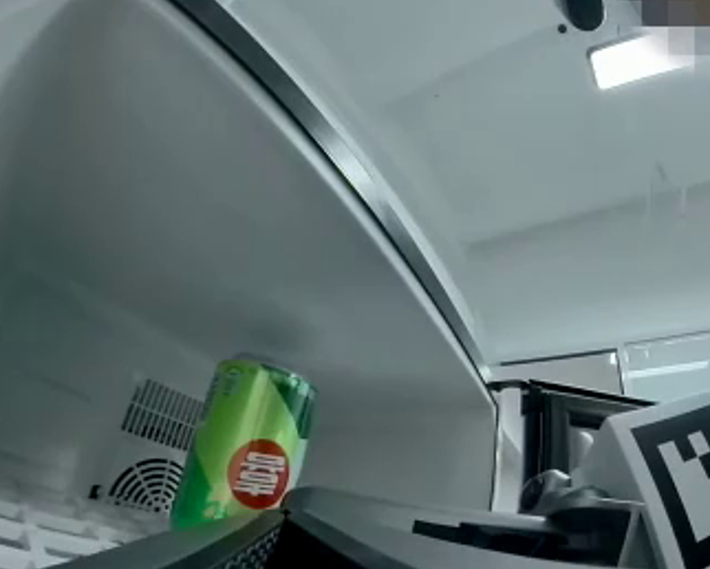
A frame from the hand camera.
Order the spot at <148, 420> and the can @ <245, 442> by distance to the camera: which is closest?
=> The can @ <245, 442>, I think.
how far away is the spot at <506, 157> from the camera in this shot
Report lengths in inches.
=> 91.9 in from the camera.
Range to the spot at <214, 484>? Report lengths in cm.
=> 13.0 cm, roughly.
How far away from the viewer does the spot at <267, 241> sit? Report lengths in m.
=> Roughly 0.148 m from the viewpoint.
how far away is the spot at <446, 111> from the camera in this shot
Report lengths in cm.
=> Maybe 213.4 cm.
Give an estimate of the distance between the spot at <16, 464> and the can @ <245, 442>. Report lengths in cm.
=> My estimate is 16.8 cm.
